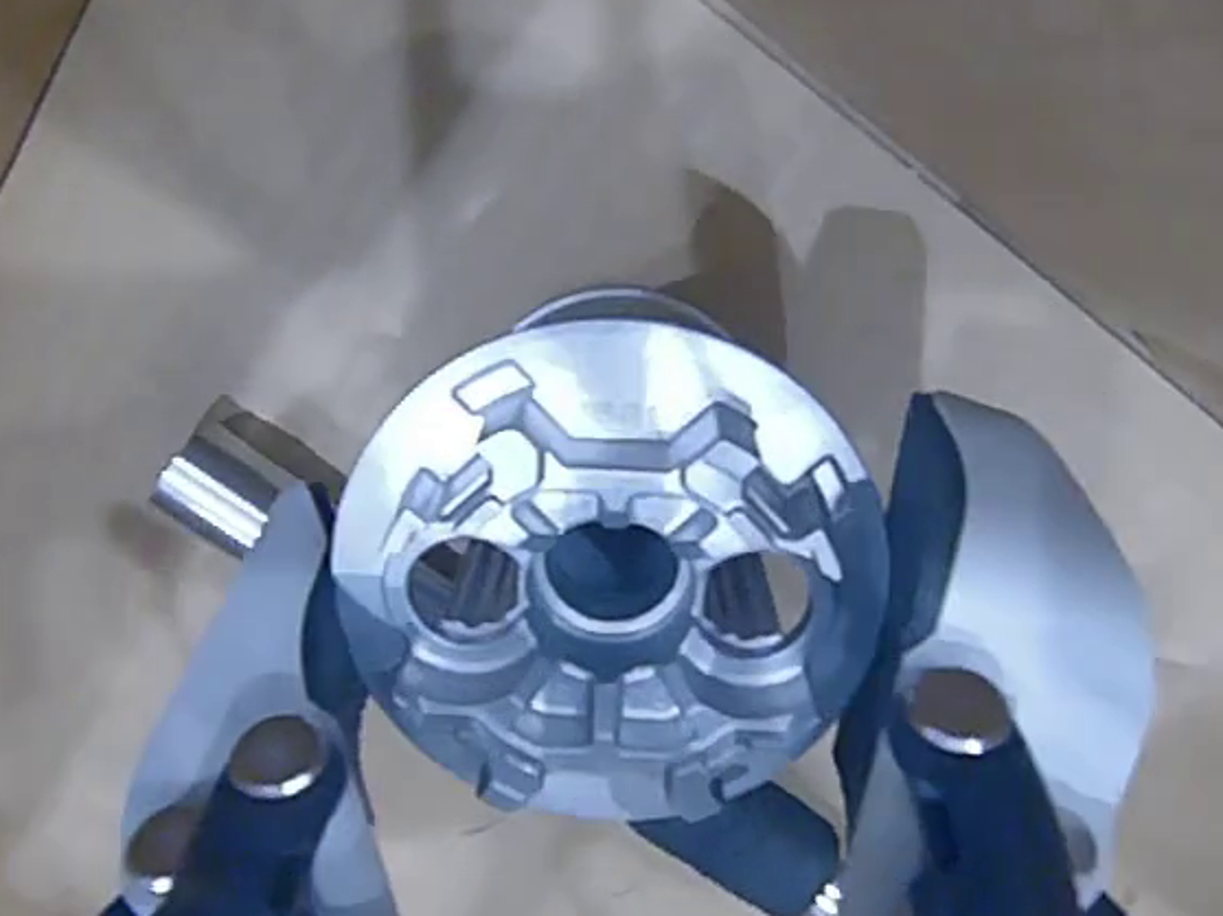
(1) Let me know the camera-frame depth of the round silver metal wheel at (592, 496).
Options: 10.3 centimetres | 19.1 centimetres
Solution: 10.3 centimetres
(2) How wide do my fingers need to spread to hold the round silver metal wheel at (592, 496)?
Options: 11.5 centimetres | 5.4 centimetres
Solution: 5.4 centimetres
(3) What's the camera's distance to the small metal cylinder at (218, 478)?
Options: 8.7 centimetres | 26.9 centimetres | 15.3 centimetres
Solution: 15.3 centimetres
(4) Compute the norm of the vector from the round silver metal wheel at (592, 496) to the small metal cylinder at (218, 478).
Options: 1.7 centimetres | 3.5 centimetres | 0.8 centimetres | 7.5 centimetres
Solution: 7.5 centimetres
